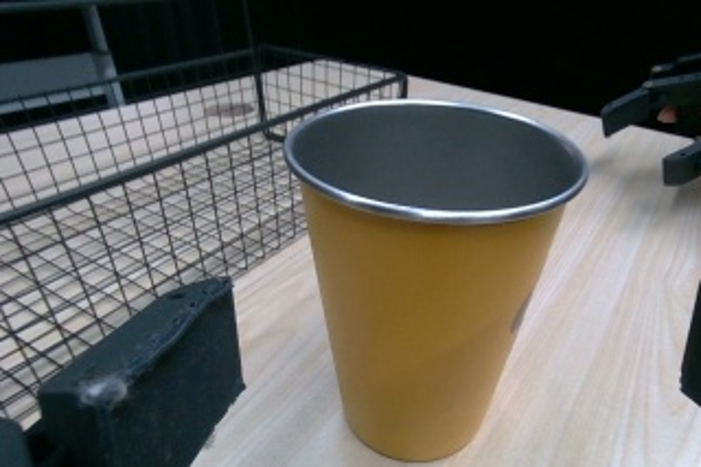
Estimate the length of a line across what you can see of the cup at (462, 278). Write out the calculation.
Real size ≈ 10.9 cm
Edges: (422, 101), (490, 398)
Size in the image = sqrt((490 - 422)^2 + (398 - 101)^2) = 305 px
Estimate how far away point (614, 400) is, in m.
0.209
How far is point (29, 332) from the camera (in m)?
0.221
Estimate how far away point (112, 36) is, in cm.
198.5
